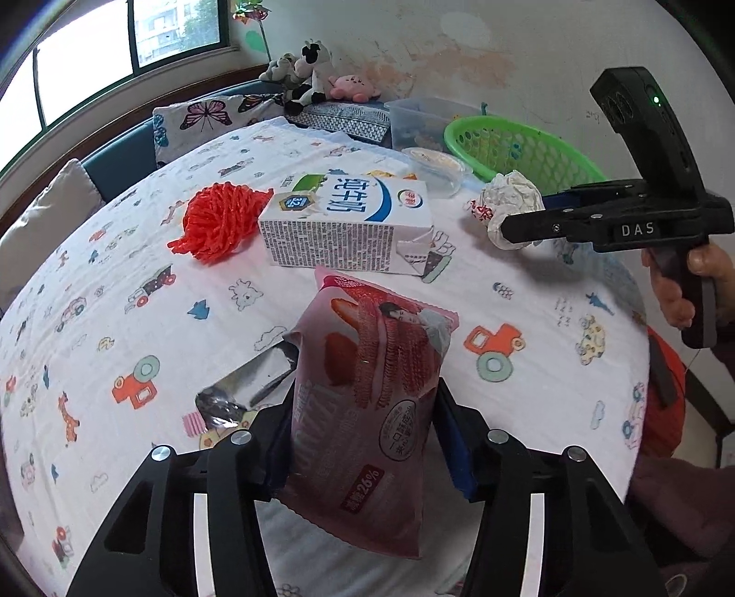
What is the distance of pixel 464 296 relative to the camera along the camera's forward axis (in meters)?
0.178

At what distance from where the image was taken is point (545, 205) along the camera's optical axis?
18.3cm

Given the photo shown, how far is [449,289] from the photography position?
0.182 m

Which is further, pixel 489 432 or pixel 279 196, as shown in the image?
pixel 279 196

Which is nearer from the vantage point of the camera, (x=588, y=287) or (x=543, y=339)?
(x=543, y=339)

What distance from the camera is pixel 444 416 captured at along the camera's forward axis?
0.313 ft

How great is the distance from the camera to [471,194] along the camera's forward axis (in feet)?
0.856

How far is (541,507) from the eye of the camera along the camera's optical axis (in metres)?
0.097

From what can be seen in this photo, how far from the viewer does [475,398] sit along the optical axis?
13.6 centimetres

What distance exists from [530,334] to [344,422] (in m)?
0.138

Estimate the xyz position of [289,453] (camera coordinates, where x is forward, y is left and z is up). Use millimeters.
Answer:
(80, 25, -45)

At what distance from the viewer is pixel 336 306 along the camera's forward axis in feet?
0.311

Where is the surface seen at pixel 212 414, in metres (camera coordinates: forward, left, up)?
(0.125, 0.080, -0.053)

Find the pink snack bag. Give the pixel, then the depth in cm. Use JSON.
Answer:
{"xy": [367, 394], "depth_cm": 8.7}

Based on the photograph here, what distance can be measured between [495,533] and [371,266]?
16.3cm

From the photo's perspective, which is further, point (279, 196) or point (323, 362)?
point (279, 196)

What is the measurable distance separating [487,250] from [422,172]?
0.307ft

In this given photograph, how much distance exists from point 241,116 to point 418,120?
715 millimetres
